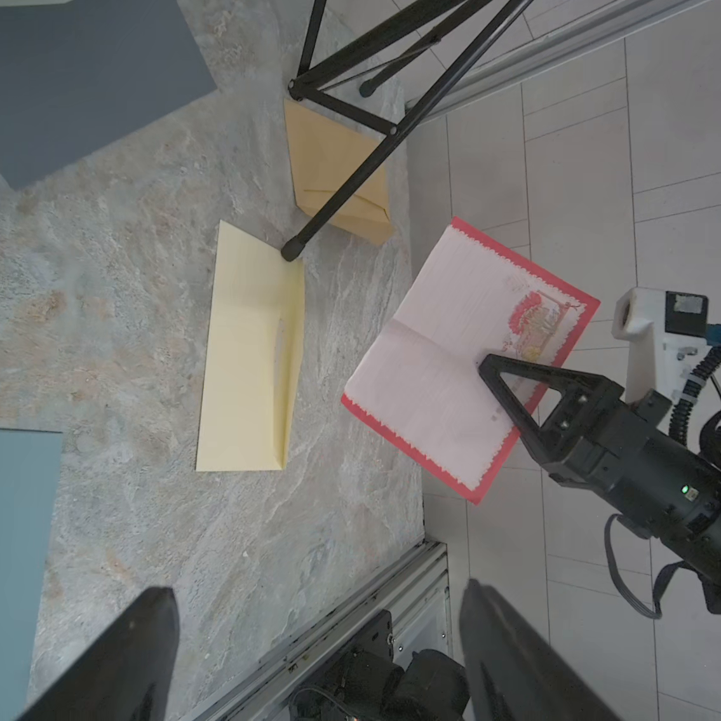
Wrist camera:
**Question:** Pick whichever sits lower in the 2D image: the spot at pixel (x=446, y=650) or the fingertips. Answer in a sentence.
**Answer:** In the 2D image, the spot at pixel (x=446, y=650) appears lower than the fingertips.

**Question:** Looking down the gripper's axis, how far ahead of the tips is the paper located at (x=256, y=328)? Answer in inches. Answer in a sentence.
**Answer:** Only counting the approach direction, the paper located at (x=256, y=328) is forward of the fingertip plane by 13.2in.

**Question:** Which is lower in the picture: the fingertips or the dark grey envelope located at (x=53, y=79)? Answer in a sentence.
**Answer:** The fingertips are lower in the picture.

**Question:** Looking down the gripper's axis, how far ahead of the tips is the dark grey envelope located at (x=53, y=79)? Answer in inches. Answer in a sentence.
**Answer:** Only counting the approach direction, the dark grey envelope located at (x=53, y=79) is forward of the fingertip plane by 11.1in.

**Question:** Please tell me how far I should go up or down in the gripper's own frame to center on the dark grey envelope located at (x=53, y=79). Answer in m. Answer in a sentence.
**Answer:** For the arm to point straight at the dark grey envelope located at (x=53, y=79), its up/down shift in gripper coordinates is 0.118m up.

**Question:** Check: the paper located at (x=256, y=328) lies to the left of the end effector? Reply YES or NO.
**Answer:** YES

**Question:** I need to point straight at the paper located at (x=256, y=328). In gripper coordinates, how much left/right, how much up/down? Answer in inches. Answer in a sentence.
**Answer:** The in-plane displacement from the gripper axis to the paper located at (x=256, y=328) amounts to 2.6in left and 3.2in down.

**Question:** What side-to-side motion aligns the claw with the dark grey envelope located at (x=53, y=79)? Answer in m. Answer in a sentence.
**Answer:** I need to move sideways to line up with the dark grey envelope located at (x=53, y=79), and the move is 0.185m left.

